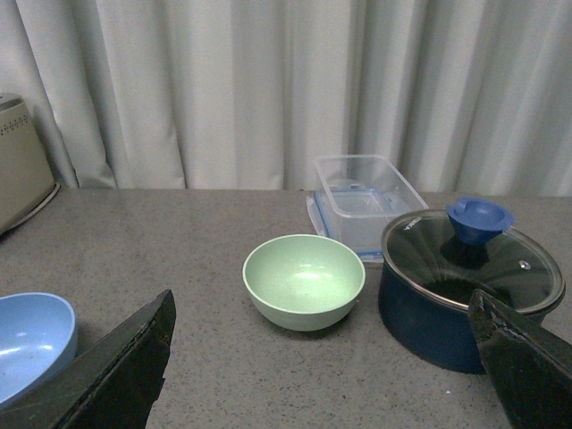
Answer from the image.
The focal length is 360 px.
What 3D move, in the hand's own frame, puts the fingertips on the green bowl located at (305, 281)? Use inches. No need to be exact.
Go 1 inch to the right, 9 inches down and 11 inches forward.
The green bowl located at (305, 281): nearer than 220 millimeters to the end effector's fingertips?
No
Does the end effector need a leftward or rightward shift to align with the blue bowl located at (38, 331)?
Should be left.
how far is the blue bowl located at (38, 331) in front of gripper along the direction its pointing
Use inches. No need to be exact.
8 inches.
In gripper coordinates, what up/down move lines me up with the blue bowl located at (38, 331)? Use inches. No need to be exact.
The TCP, moving up or down in the gripper's frame to center on the blue bowl located at (38, 331), needs to go 9 inches down.
